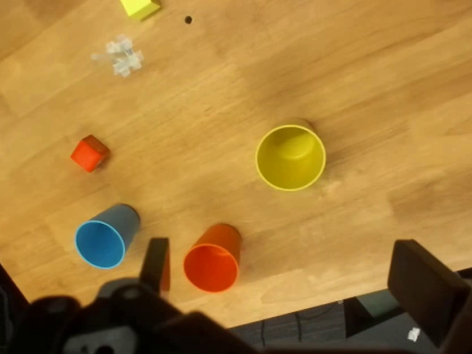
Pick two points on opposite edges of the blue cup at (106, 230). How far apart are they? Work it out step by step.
Physical span ≈ 10.0 cm
Edges: (89, 264), (121, 204)
Span in pixels = √((121 - 89)² + (264 - 204)²) = 68 px
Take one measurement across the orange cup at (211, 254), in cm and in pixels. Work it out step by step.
Physical span ≈ 9.3 cm
Edges: (208, 291), (215, 225)
Span in pixels = √((215 - 208)² + (291 - 225)²) = 66 px
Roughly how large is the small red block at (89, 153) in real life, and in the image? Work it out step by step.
Physical span ≈ 4.5 cm
Edges: (80, 165), (100, 141)
Span in pixels = √((100 - 80)² + (165 - 141)²) = 31 px
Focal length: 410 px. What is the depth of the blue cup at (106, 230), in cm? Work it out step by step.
Distance from the camera = focal length × physical span / span in pixels = 410 × 10.0 / 68 = 60.3 cm
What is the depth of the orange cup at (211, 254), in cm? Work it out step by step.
Distance from the camera = focal length × physical span / span in pixels = 410 × 9.3 / 66 = 57.8 cm
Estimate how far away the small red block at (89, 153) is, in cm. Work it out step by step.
Distance from the camera = focal length × physical span / span in pixels = 410 × 4.5 / 31 = 59.5 cm
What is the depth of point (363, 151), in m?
0.52
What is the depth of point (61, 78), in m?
0.58
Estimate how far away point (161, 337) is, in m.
0.09
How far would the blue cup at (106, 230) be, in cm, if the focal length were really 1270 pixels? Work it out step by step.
Distance from the camera = focal length × physical span / span in pixels = 1270 × 10.0 / 68 = 186.8 cm
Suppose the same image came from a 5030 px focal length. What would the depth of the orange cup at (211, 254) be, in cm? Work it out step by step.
Distance from the camera = focal length × physical span / span in pixels = 5030 × 9.3 / 66 = 708.8 cm
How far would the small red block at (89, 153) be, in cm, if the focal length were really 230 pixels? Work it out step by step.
Distance from the camera = focal length × physical span / span in pixels = 230 × 4.5 / 31 = 33.4 cm
